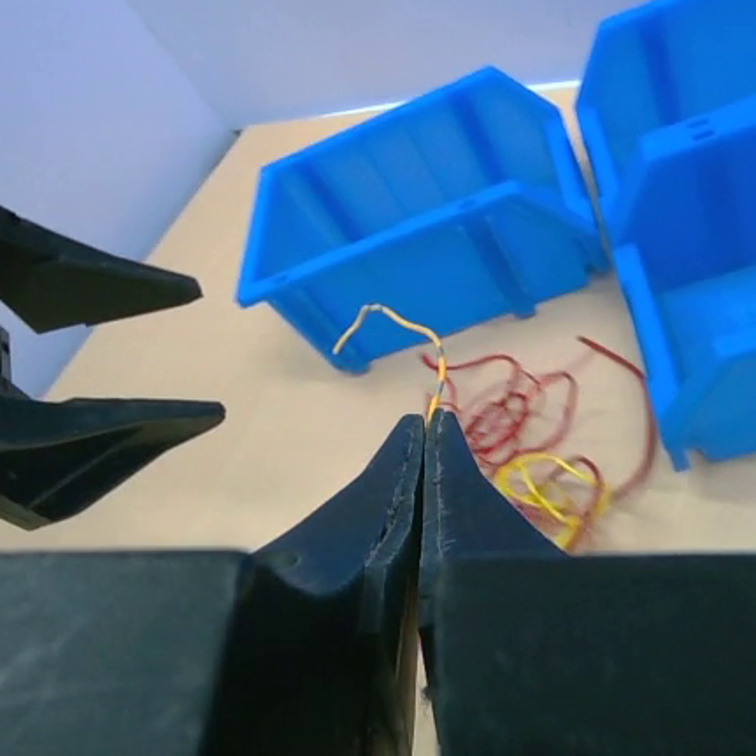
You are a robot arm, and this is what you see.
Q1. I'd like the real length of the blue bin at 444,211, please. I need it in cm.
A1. 25.3 centimetres.

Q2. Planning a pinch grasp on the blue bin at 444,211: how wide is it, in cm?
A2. 17.5 centimetres.

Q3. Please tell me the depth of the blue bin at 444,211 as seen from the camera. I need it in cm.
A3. 42.5 centimetres.

